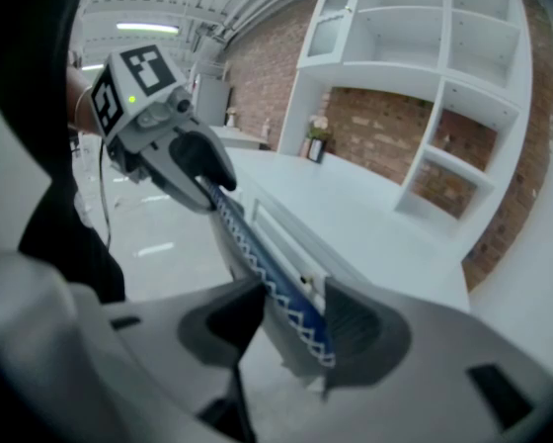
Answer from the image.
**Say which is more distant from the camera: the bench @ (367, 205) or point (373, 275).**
The bench @ (367, 205) is deeper.

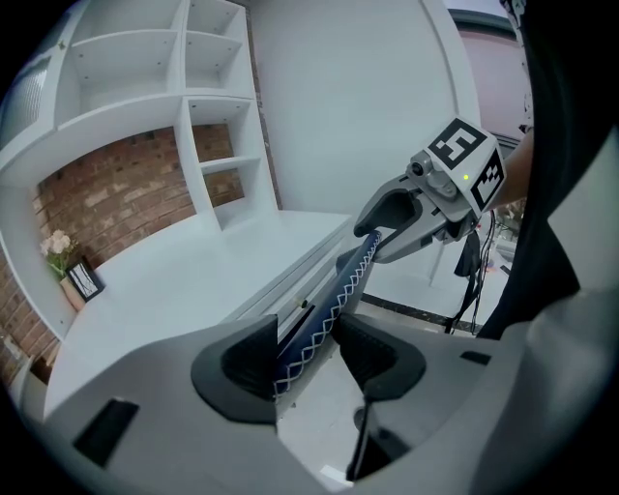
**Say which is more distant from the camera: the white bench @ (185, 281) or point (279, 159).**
Point (279, 159) is deeper.

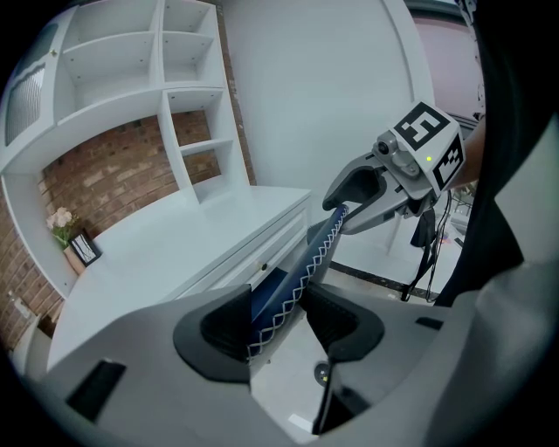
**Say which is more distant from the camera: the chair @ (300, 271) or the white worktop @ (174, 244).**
The white worktop is deeper.

